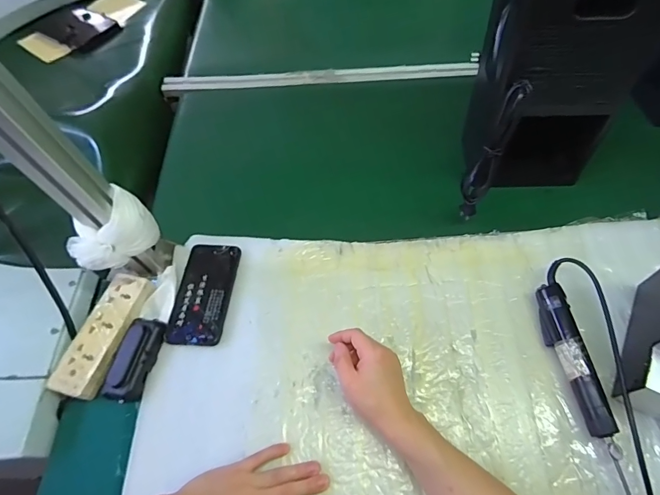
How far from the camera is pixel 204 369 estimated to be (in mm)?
565

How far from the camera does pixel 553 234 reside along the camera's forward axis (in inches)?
24.05

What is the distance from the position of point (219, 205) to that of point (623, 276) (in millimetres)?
716

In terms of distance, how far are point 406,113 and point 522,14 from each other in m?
0.285

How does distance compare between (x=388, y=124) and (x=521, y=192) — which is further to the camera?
(x=388, y=124)

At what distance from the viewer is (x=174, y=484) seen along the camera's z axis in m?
0.497

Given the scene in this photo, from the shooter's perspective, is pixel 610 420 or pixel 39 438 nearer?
pixel 610 420

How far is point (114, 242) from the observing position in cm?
54.8

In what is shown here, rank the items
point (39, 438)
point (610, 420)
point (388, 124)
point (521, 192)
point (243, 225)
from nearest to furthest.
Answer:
point (610, 420) < point (39, 438) < point (521, 192) < point (388, 124) < point (243, 225)

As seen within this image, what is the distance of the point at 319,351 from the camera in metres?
0.565

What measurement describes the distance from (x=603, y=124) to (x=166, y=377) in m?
0.723

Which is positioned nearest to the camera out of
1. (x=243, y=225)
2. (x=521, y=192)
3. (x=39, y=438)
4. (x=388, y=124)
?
(x=39, y=438)

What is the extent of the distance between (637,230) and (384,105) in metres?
0.485

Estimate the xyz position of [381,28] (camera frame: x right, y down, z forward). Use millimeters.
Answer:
(138, -571, 1046)

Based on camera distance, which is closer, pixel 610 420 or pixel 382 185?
pixel 610 420

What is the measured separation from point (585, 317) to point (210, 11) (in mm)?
1151

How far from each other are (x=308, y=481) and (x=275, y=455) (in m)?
0.050

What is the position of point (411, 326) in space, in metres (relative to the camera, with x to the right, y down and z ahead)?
(0.118, 0.112, 0.565)

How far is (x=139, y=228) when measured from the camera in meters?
0.565

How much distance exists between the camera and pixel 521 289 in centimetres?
57.5

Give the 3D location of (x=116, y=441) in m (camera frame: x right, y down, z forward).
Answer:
(-0.266, 0.245, 0.549)

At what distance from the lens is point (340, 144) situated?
801 mm

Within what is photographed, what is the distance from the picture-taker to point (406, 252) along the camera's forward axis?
62.7 cm
